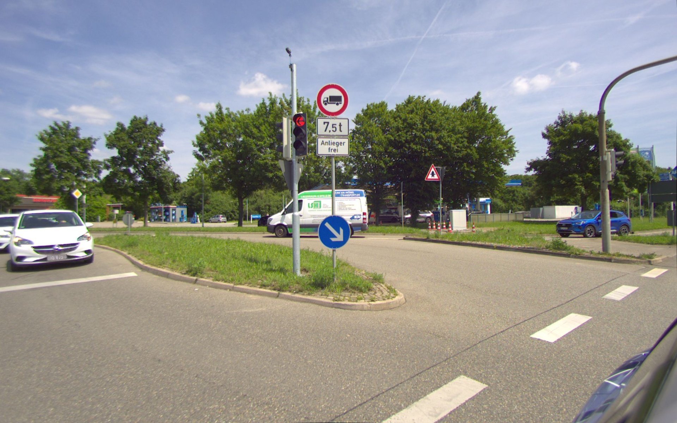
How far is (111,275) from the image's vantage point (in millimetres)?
7530

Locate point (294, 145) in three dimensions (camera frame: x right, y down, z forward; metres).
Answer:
(-0.79, -1.22, 7.09)

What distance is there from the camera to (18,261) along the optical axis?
839cm

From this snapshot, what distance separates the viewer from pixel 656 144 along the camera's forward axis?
47.0m

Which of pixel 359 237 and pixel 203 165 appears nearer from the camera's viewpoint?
pixel 359 237

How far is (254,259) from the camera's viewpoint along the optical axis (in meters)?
8.30

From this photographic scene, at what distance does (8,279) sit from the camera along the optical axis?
294 inches

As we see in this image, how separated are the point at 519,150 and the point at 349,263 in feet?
86.8

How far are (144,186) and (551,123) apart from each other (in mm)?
45191

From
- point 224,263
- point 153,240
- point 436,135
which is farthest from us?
point 436,135

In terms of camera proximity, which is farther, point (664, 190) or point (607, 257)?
point (664, 190)

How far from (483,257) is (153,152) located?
113 feet

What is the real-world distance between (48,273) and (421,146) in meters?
25.3

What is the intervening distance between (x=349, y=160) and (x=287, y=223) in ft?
41.9

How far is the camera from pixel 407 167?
30.4m

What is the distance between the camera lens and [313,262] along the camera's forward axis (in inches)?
341

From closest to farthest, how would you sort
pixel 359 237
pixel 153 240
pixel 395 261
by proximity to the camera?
pixel 395 261, pixel 153 240, pixel 359 237

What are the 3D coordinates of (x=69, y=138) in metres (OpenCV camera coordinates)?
(-28.99, -7.31, 38.35)

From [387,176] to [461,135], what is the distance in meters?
7.05

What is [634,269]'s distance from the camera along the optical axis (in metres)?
8.47

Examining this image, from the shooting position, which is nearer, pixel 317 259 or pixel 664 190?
pixel 317 259

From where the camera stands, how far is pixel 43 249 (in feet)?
27.7

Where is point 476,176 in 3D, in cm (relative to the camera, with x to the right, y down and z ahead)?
(1294, -268, 3171)
